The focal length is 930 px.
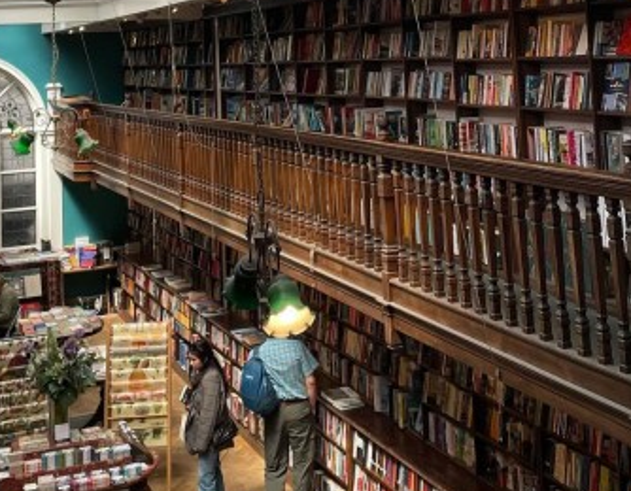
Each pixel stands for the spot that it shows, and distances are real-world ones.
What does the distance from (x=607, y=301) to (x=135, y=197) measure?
7.40 m

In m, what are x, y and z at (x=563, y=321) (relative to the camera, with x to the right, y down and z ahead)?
(0.93, 0.29, 3.48)

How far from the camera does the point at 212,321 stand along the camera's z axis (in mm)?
9841

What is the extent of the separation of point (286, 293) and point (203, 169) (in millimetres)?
3459

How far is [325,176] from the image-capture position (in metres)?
5.44

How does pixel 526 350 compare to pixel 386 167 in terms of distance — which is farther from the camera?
pixel 386 167

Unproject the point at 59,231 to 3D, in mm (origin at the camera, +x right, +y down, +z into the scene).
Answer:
(-4087, -228, 14966)

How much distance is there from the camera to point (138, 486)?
7.07 m

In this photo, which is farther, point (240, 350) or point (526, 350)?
point (240, 350)

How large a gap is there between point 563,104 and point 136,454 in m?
4.20

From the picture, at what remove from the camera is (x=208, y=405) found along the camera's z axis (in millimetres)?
7213

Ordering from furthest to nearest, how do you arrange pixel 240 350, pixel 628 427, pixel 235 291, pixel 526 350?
pixel 240 350, pixel 235 291, pixel 526 350, pixel 628 427

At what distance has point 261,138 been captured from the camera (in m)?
6.34

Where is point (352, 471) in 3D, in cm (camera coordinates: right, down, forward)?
(28, 169, 702)

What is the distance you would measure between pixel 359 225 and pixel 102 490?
3.04 m

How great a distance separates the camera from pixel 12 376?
27.3 feet

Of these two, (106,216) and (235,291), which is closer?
(235,291)

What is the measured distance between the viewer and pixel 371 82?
7426 millimetres

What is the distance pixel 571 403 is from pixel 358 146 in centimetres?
201

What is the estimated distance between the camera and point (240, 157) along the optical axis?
6787mm

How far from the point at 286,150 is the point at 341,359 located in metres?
2.34

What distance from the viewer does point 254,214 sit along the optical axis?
6.39 m

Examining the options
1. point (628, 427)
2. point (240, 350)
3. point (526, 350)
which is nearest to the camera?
point (628, 427)
